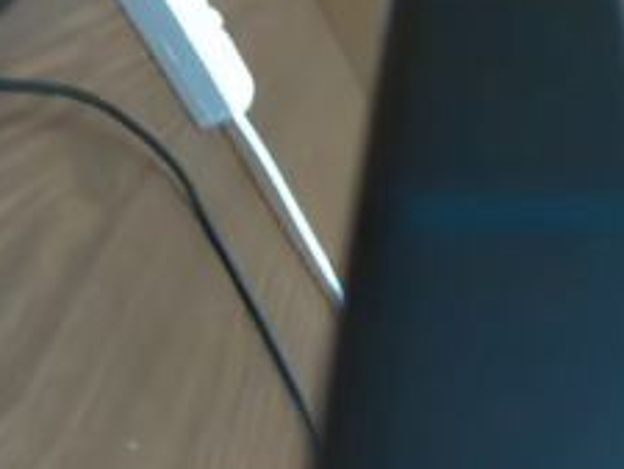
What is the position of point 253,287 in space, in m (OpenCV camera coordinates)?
(-0.030, 0.030, 0.519)

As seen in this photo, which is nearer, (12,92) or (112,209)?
(12,92)

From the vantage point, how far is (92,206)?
41.3cm

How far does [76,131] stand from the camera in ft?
1.400

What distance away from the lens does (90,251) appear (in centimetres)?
39.8

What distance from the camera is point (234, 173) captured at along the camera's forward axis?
55.8 centimetres

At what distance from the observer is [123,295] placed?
0.408 meters

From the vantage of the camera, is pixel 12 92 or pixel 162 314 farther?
pixel 162 314

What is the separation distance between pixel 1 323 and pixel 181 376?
104 millimetres

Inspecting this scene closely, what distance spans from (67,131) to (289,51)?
365 mm

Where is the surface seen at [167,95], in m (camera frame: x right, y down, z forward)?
(-0.075, -0.074, 0.519)

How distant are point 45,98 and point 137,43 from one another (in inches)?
4.34

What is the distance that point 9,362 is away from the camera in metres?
0.331

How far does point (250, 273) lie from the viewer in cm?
52.7

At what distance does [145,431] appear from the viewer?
1.245 ft

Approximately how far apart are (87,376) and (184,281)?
10.2 centimetres

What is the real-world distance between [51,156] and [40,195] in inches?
0.98

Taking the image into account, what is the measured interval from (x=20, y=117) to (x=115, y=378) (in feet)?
0.364

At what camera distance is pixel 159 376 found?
0.406 meters

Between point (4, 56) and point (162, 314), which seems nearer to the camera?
point (4, 56)

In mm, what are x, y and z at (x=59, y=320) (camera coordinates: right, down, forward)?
(-92, 33, 362)
